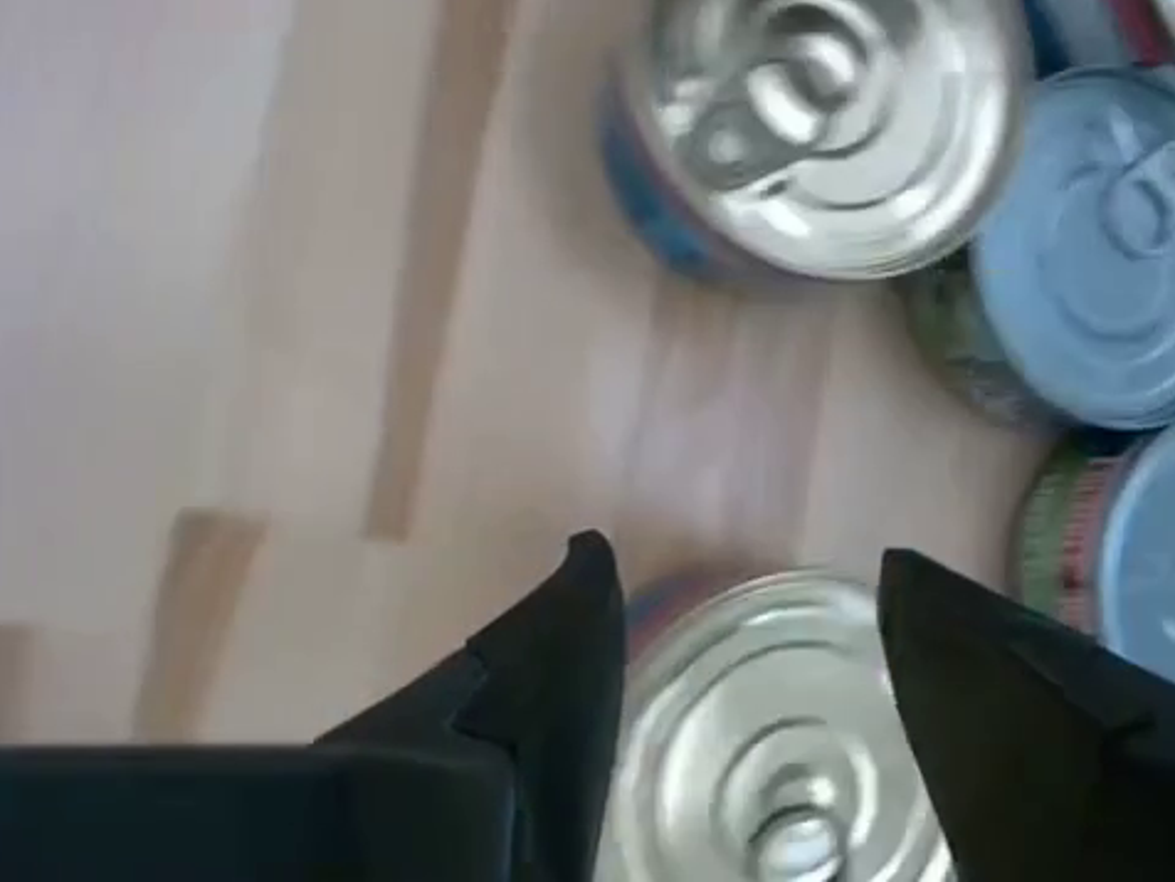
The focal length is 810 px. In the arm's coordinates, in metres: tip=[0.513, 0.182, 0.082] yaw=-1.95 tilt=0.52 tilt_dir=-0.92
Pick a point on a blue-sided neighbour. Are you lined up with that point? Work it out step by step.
Blue-sided neighbour: pixel (830, 105)
Where the gripper would land: (632, 549)
Error right in the picture ≈ 0.029 m
Error up in the picture ≈ 0.088 m
Picture right, in the arm's axes = (cos(yaw), sin(yaw)) = (cos(-1.95), sin(-1.95)) = (-0.370, -0.929)
Picture up, in the arm's axes = (-sin(yaw), cos(yaw)) = (0.929, -0.370)
Move = error right × picture right + error up × picture up = 0.029 × (-0.370, -0.929) + 0.088 × (0.929, -0.370) = (0.071, -0.060) m
Goal = tip + move = (0.513, 0.182) + (0.071, -0.060) = (0.584, 0.122) m
Length of the move = √(0.071² + (-0.060)²) = 0.093 m
Lined up (within 0.02 m)? 0.093 ≥ 0.02, so no
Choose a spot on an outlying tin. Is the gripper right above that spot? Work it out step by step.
Outlying tin: pixel (773, 737)
Where the gripper would land: (632, 549)
Error right in the picture ≈ 0.020 m
Error up in the picture ≈ -0.034 m
Picture right, in the arm's axes = (cos(yaw), sin(yaw)) = (cos(-1.95), sin(-1.95)) = (-0.370, -0.929)
Picture up, in the arm's axes = (-sin(yaw), cos(yaw)) = (0.929, -0.370)
Move = error right × picture right + error up × picture up = 0.020 × (-0.370, -0.929) + (-0.034) × (0.929, -0.370) = (-0.039, -0.006) m
Goal = tip + move = (0.513, 0.182) + (-0.039, -0.006) = (0.474, 0.176) m
Length of the move = √((-0.039)² + (-0.006)²) = 0.039 m
Lined up (within 0.02 m)? 0.039 ≥ 0.02, so no
